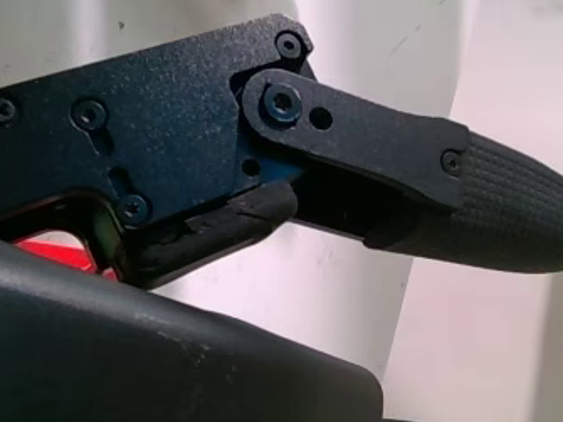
Q: From the camera, how far is point [333, 313] in centimetres?
A: 51.8 centimetres
Q: Where along the depth axis is point [328, 2], counting from the camera in centimetres?
A: 45.0 centimetres
Q: how far away is point [120, 36] from the camera in this shot
(Unit: centimetres)
A: 27.2 centimetres
Q: 53 centimetres — is point [474, 367] closer than that to the camera? Return a boolean.
A: False
Q: Find which of point [266, 274] and point [511, 98] lies farther from the camera.
A: Point [511, 98]
Q: In this picture, how far from the camera is point [378, 64] in centimetres?
A: 55.5 centimetres
